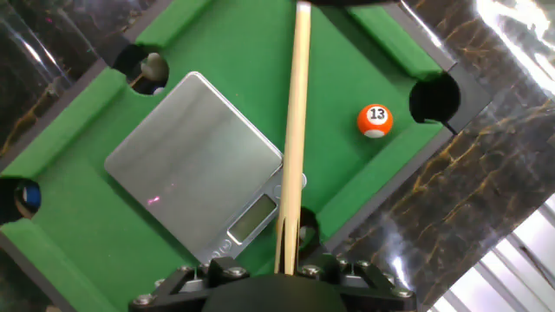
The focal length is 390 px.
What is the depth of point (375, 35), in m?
0.300
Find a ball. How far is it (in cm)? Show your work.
Position in the image: (375, 121)
Endpoints: (357, 121), (392, 121)
Apparent size = 392 - 357 = 35 px
Real size ≈ 2.5 cm
Depth = focal length * real size / apparent size = 390 * 2.5 / 35 = 27.9 cm
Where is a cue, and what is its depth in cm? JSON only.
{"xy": [291, 183], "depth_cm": 28.9}
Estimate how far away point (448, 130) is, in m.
0.291
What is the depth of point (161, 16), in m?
0.299
